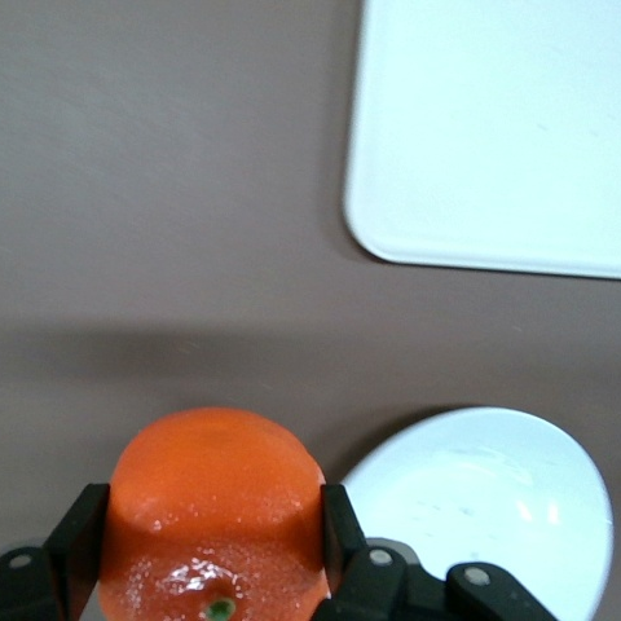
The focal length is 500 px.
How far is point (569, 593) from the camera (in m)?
0.360
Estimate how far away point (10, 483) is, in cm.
27.4
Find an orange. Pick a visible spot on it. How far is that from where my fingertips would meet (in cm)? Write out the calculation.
Where the fingertips would meet: pixel (214, 505), depth ≈ 16.4 cm
Orange: pixel (214, 520), depth ≈ 13.2 cm
Ahead = object depth − fingertip depth = 13.2 − 16.4 = -3.2 cm
Right of the fingertips ≈ 0.2 cm
Down from the fingertips ≈ -0.8 cm
Total distance = √(ahead² + right² + down²) = √((-3.2)² + 0.2² + (-0.8)²) = 3.3 cm
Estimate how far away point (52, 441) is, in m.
0.276
